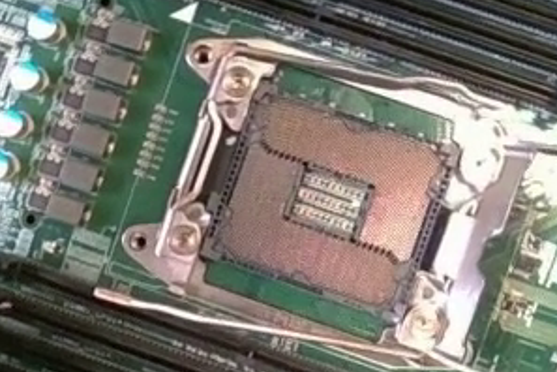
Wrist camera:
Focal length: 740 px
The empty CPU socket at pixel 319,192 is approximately 5.9 cm in width.
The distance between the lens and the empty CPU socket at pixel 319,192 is 20.8 cm.
